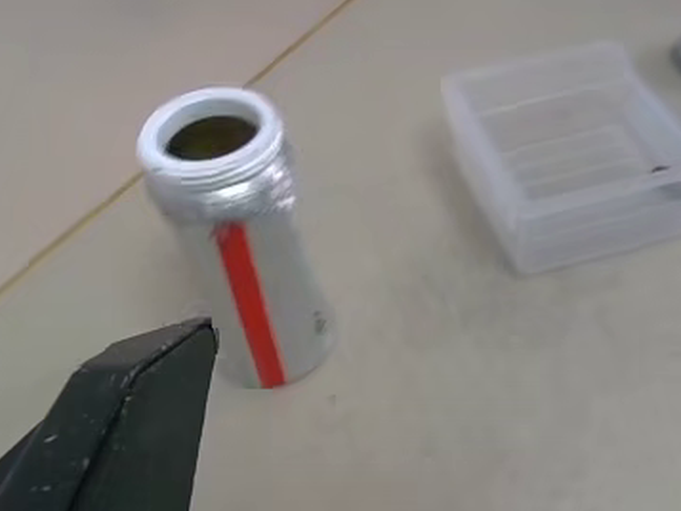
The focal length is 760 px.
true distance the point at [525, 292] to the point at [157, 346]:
9.4 inches.
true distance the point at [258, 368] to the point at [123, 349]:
7.8 inches.
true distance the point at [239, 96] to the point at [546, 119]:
7.1 inches.
